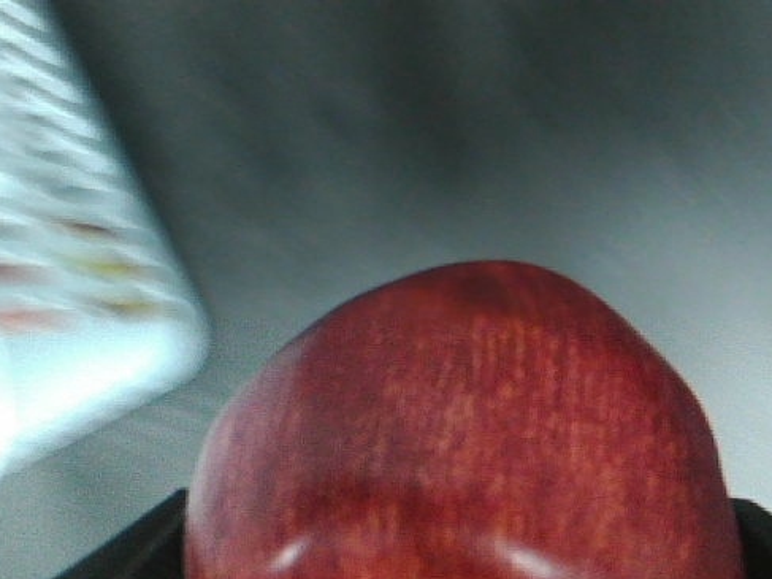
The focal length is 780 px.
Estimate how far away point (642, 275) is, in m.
0.312
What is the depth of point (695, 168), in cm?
30.1
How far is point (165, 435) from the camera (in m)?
0.393
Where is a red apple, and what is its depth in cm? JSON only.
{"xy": [463, 551], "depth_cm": 8.5}
